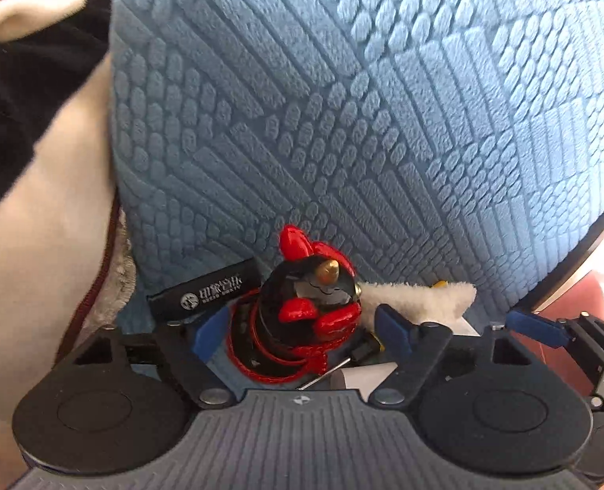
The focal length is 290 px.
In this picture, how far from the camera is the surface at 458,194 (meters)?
0.158 meters
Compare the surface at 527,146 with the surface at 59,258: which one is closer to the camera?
the surface at 59,258
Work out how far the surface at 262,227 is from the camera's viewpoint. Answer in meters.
0.178 meters
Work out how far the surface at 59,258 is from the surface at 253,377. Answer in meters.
0.131 meters
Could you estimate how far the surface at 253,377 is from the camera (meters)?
0.172 meters
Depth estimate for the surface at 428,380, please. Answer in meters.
0.067 meters
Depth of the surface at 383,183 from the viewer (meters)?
0.154 meters
